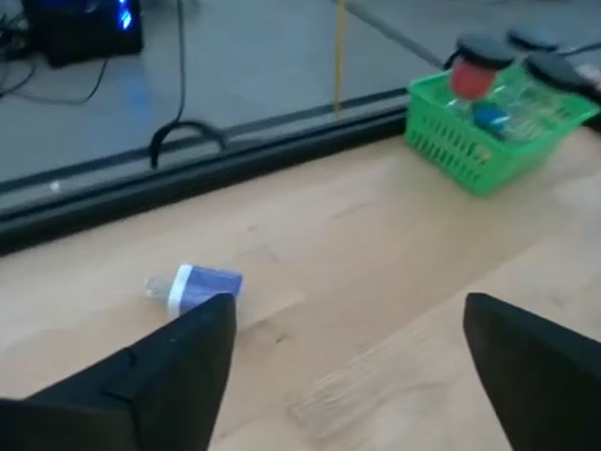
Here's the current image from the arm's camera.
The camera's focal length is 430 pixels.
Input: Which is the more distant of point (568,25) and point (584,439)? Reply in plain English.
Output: Farther: point (568,25)
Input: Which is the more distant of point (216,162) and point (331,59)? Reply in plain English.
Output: Farther: point (331,59)
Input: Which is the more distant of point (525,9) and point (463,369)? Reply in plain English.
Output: Farther: point (525,9)
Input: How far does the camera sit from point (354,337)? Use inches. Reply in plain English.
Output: Maybe 9.8 in.
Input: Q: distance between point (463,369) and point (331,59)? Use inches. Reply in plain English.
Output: roughly 93.8 in
